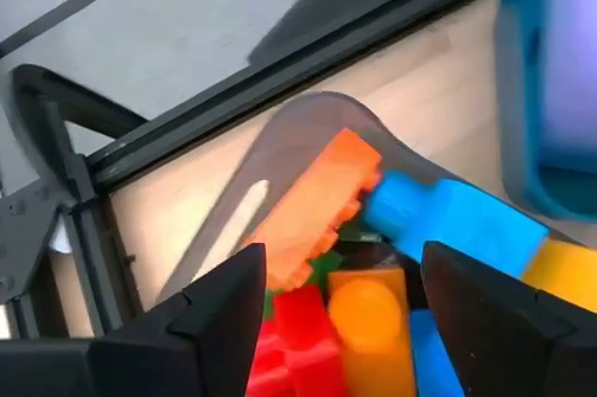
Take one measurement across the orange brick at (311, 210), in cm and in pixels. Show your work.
True span ≈ 2.4 cm
Edge pixels: (288, 190), (337, 233)
Span in the image = √((337 - 288)² + (233 - 190)²) = 65 px
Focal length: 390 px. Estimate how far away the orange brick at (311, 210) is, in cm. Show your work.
Depth = focal length × true span / span in the image = 390 × 2.4 / 65 = 14.4 cm
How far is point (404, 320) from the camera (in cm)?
13.6
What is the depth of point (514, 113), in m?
0.147
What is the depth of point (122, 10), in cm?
133.1
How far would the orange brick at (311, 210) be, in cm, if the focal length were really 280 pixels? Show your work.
Depth = focal length × true span / span in the image = 280 × 2.4 / 65 = 10.3 cm
